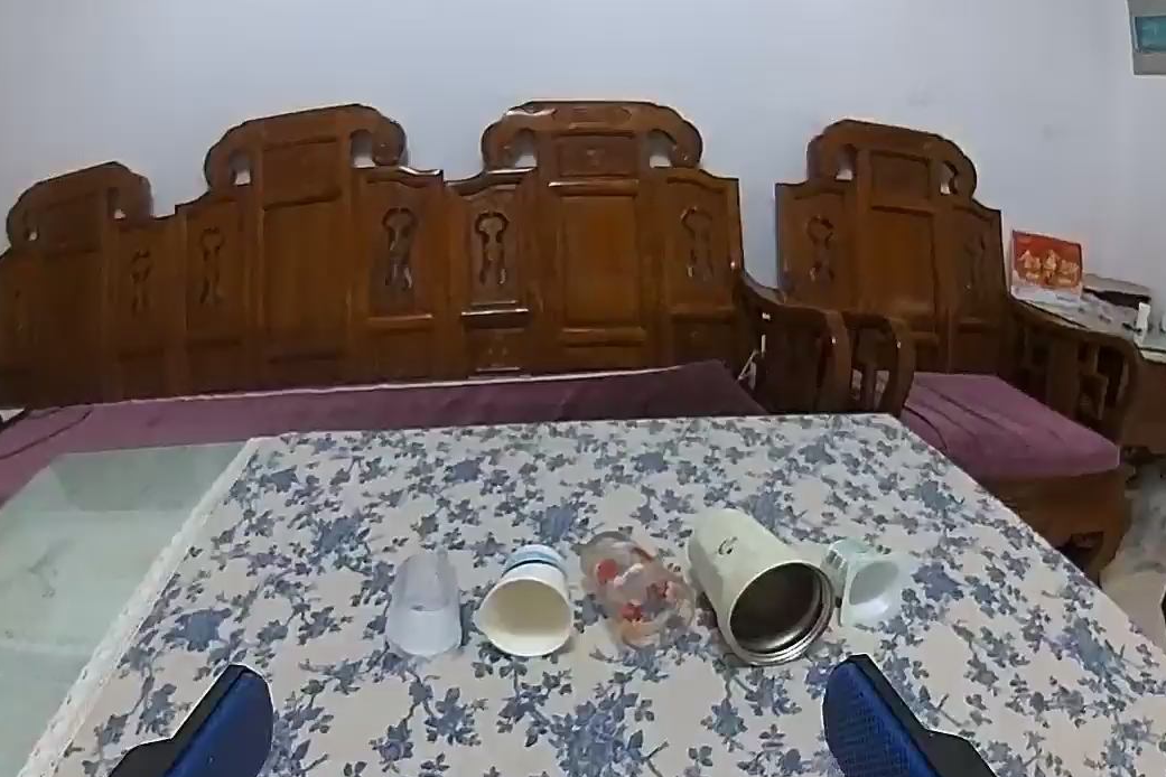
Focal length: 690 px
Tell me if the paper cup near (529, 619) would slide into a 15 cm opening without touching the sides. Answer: yes
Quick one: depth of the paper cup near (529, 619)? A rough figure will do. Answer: 53 cm
